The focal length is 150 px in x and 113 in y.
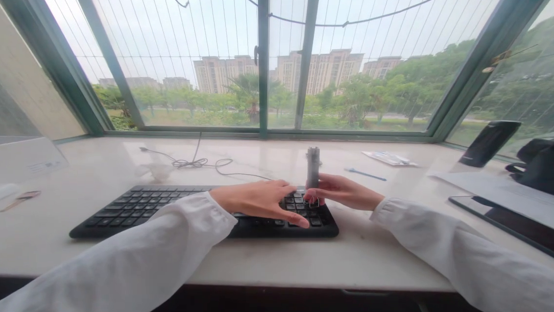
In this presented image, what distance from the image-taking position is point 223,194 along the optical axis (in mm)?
214

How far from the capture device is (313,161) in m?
0.296

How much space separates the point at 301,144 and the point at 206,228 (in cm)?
71.0

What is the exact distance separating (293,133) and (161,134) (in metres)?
0.739

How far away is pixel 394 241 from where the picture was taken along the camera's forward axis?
0.246 meters

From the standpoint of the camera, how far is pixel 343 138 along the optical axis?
2.892 feet

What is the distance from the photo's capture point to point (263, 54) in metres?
0.627

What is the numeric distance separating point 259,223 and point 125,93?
3.479 feet

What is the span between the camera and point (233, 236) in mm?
235

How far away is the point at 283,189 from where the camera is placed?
0.918ft

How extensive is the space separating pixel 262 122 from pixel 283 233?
2.244 feet

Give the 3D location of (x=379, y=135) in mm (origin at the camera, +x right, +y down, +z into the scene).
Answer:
(569, -152, 858)

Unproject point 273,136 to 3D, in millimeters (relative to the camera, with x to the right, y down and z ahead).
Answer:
(-21, -144, 847)

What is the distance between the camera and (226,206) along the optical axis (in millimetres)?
203

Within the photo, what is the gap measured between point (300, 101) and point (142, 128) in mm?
937

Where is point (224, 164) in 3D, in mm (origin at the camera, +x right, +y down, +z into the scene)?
(-181, 37, 515)

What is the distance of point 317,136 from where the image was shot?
86.4cm
